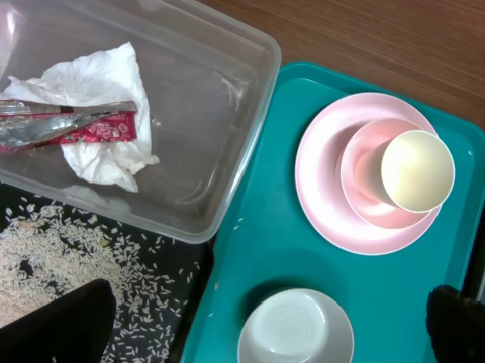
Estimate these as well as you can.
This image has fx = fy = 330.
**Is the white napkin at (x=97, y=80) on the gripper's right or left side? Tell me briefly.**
left

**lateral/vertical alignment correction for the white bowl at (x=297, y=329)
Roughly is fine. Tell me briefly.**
Roughly 1 inch to the right and 10 inches down.

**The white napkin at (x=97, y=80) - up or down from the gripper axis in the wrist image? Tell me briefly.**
Go up to aim at the white napkin at (x=97, y=80).

